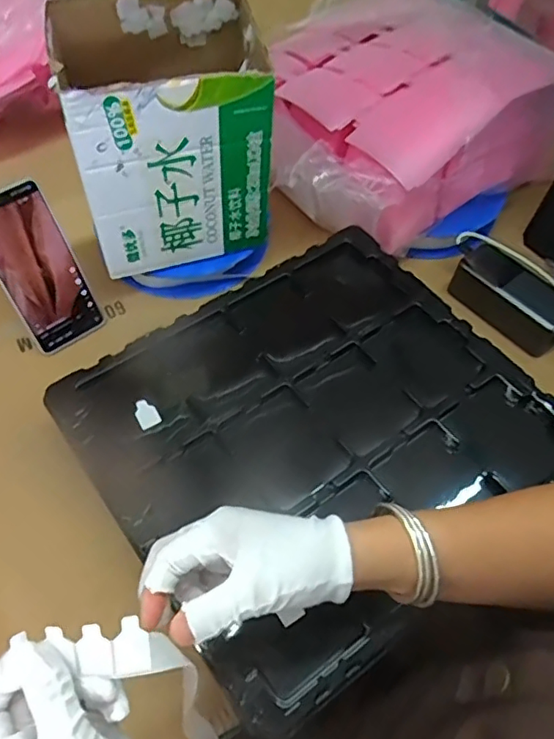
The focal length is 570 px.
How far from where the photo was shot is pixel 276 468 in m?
0.478

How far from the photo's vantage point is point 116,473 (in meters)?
0.461

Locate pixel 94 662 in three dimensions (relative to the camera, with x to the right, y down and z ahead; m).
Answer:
(-0.097, 0.156, 0.292)

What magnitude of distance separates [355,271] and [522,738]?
0.463m

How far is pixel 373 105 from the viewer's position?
0.633 m

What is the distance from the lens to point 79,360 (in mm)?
612

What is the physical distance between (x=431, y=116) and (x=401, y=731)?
22.89 inches

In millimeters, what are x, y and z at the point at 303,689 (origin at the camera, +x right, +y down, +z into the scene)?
(18, 220, 380)

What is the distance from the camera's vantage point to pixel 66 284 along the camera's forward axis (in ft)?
1.936

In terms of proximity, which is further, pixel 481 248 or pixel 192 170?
pixel 481 248

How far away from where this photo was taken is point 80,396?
492 mm

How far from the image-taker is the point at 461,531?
0.363m

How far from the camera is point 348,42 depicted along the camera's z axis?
0.708 m

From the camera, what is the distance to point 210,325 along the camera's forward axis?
0.554 meters

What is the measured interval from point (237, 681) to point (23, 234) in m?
0.444

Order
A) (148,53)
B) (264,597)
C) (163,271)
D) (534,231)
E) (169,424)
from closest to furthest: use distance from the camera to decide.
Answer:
(264,597), (169,424), (148,53), (163,271), (534,231)

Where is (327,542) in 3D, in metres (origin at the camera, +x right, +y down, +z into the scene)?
(0.030, 0.103, 0.332)

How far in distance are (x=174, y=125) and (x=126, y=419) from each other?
259 millimetres

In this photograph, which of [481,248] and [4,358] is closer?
[4,358]

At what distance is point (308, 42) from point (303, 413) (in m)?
0.466

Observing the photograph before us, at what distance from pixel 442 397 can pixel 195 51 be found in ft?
1.418

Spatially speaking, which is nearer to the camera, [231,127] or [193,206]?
[231,127]

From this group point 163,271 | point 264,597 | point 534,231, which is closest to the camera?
point 264,597
